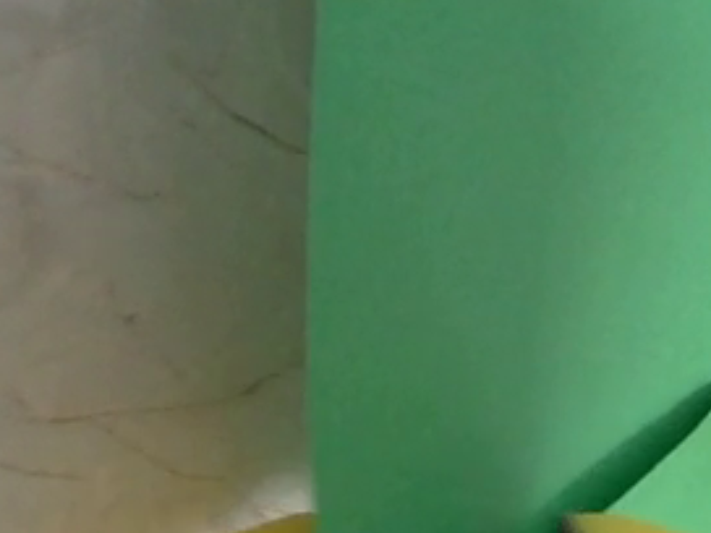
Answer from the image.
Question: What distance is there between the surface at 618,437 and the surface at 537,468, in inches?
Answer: ~0.5 inches

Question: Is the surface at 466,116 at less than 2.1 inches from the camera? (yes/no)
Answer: no

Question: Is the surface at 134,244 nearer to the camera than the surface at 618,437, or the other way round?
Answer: the surface at 134,244

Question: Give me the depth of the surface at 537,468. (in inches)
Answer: ~4.1 inches

